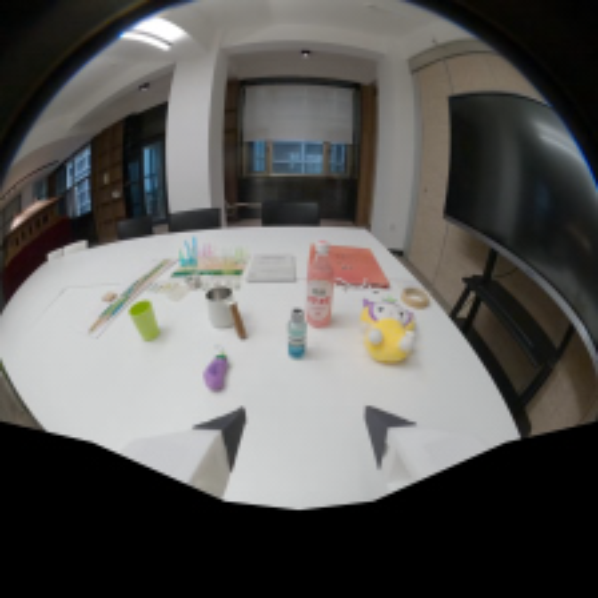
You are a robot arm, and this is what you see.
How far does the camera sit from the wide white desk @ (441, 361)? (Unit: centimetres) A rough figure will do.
roughly 49 centimeters
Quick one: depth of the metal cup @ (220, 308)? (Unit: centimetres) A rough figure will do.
roughly 56 centimeters
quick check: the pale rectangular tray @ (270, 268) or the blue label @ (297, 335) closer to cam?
the blue label
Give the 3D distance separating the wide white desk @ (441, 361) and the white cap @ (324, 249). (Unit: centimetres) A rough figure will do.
roughly 40 centimeters
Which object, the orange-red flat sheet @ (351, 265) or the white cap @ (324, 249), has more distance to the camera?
the orange-red flat sheet
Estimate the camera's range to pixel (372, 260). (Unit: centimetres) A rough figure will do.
roughly 97 centimeters
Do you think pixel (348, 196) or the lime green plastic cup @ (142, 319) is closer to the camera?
the lime green plastic cup @ (142, 319)
